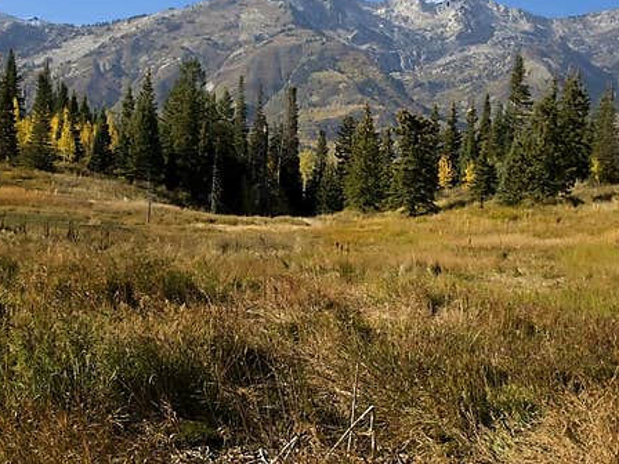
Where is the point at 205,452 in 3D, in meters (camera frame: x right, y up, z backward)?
(-0.67, -1.42, -4.30)

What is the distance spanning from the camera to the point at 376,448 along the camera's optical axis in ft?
14.6

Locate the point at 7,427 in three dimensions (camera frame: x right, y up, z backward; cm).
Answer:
(-181, -117, -397)

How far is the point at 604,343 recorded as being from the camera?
22.4 ft

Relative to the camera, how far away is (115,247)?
12.5 m

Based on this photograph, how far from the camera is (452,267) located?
58.9 ft

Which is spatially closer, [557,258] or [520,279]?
[520,279]

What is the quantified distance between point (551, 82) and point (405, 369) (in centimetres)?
6242

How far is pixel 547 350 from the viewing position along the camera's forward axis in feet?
20.8

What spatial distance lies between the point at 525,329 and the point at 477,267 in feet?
34.3

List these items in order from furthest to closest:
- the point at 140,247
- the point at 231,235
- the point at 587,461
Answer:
the point at 231,235 → the point at 140,247 → the point at 587,461

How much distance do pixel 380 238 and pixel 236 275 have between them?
21.5 m

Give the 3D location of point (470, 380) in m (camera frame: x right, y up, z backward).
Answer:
(1.29, -1.19, -5.35)

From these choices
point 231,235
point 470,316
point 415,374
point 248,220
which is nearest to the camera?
point 415,374

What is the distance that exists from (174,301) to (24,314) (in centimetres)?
233

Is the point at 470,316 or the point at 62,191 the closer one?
the point at 470,316

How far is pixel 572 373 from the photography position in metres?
5.73

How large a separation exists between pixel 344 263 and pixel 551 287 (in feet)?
15.5

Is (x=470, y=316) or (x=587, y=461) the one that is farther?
(x=470, y=316)

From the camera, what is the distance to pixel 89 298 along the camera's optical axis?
732 cm

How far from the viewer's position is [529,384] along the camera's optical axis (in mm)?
5431

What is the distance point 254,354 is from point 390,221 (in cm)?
4639

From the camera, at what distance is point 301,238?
3169cm
